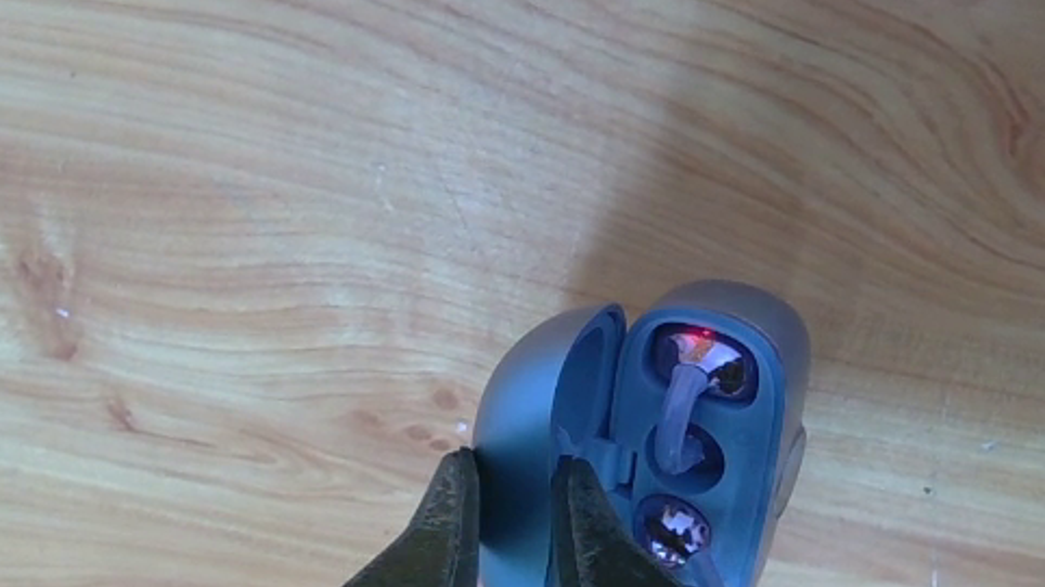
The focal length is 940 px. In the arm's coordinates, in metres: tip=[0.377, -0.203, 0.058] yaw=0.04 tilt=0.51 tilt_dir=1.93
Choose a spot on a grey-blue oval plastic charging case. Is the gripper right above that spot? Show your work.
Grey-blue oval plastic charging case: at (571, 399)
Going straight down, the gripper lands at: (559, 369)
Offset right in the picture: about 0.008 m
Offset up in the picture: about 0.017 m, ignoring height (the point only appears below the landing spot because of the viewpoint)
Picture right, in the arm's axes = (cos(yaw), sin(yaw)) = (cos(0.04), sin(0.04)) = (0.999, 0.040)
Picture up, in the arm's axes = (-sin(yaw), cos(yaw)) = (-0.040, 0.999)
Move = offset right * picture right + offset up * picture up = 0.008 * (0.999, 0.040) + 0.017 * (-0.040, 0.999) = (0.007, 0.017) m
New position = tip + move = (0.377, -0.203) + (0.007, 0.017) = (0.384, -0.186) m
Length of the move = sqrt(0.007^2 + 0.017^2) = 0.018 m
Lined up (within 0.02 m)? 0.018 < 0.02, so yes
